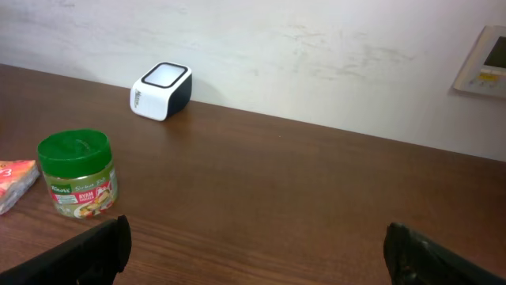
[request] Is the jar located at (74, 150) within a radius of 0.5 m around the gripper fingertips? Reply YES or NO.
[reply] YES
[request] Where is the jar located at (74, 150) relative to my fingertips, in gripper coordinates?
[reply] left 0.186 m / down 0.049 m / forward 0.166 m
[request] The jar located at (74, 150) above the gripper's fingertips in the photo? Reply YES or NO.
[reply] YES
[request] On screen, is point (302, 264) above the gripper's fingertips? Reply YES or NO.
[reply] NO
